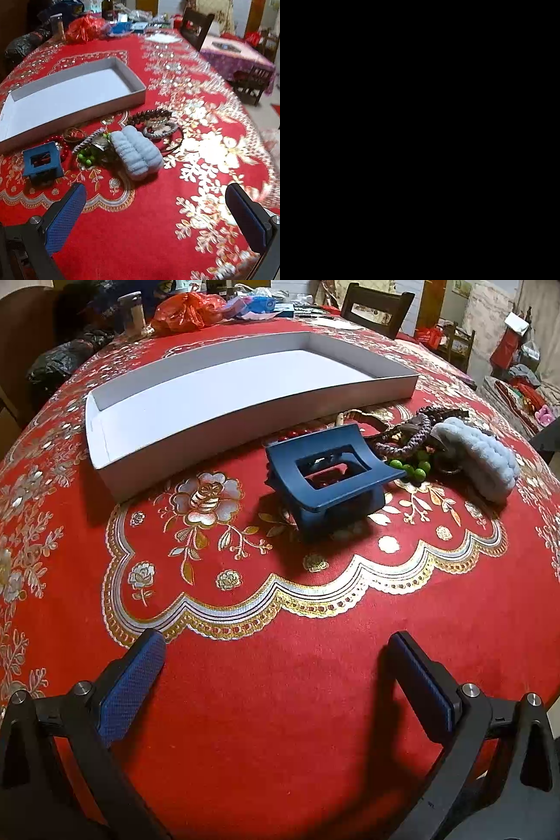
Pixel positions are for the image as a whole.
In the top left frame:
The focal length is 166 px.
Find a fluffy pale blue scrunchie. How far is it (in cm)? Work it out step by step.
Location: (135, 154)
Edge pixels: (121, 159), (152, 143)
Span in the image = √((152 − 121)² + (159 − 143)²) = 35 px
Real span ≈ 4.8 cm
Depth = focal length × real span / span in the image = 166 × 4.8 / 35 = 22.8 cm
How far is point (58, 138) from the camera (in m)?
0.263
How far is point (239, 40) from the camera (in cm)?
218.8
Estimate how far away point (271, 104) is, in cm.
176.8
